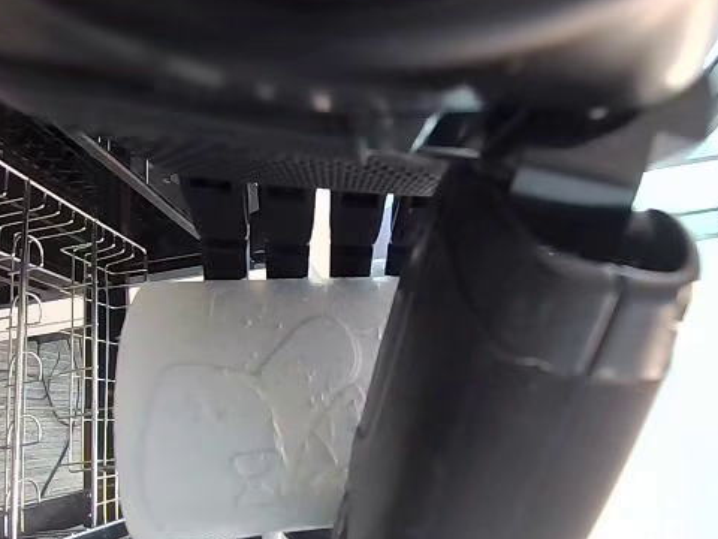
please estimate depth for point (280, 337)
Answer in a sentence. It's about 4.4 in away.
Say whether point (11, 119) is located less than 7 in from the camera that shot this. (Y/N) N
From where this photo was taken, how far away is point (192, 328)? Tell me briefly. Depth: 4.4 in.
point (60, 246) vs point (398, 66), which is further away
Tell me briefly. Point (60, 246), by depth.
